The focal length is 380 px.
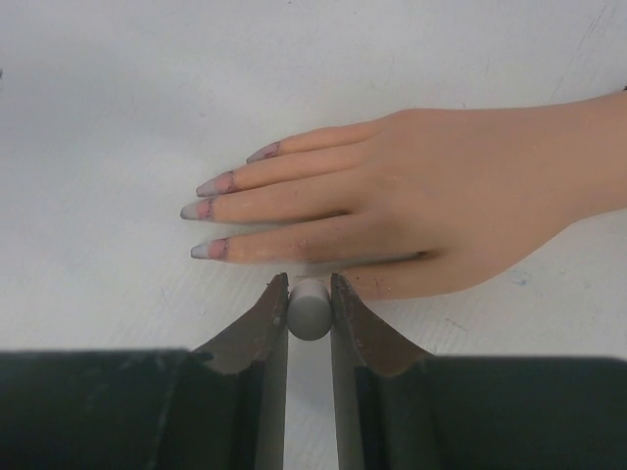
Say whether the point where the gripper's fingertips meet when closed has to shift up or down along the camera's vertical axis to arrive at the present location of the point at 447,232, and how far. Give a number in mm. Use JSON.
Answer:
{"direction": "up", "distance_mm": 21}

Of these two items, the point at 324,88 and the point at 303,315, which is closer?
the point at 303,315

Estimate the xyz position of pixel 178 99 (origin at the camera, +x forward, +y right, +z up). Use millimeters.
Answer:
(213, -76, 79)

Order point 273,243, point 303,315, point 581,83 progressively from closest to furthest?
point 303,315 → point 273,243 → point 581,83

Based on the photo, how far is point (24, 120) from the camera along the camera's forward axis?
0.22 m

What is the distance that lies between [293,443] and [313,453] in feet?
0.03

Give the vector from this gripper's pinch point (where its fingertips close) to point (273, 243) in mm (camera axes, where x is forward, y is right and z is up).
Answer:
(20, -17, 16)

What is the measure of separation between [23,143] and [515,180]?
260mm

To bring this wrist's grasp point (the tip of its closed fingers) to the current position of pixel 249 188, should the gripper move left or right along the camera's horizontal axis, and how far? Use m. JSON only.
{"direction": "left", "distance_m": 0.030}

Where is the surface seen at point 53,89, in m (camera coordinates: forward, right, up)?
(0.224, -0.155, 0.089)

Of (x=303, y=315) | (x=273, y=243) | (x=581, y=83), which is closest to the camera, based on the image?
(x=303, y=315)

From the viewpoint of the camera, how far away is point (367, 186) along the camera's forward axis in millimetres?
161

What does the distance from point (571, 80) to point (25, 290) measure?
0.30 meters

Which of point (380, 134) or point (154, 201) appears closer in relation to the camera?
point (380, 134)

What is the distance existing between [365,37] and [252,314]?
0.17m

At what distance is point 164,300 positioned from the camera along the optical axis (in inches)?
7.50

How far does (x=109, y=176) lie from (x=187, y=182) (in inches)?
1.80

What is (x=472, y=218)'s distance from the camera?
0.15m

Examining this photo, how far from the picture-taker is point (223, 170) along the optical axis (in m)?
0.20

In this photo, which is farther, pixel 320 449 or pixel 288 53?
pixel 288 53

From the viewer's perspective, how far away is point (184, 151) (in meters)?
0.21

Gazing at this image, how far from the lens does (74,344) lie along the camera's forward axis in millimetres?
191

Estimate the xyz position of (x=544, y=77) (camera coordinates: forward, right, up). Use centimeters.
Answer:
(19.4, 11.8, 8.3)

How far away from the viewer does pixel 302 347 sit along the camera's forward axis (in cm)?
17.9

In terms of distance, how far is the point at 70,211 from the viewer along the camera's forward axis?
20.6cm

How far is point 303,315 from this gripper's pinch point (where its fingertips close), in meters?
0.03

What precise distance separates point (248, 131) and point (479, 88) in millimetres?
123
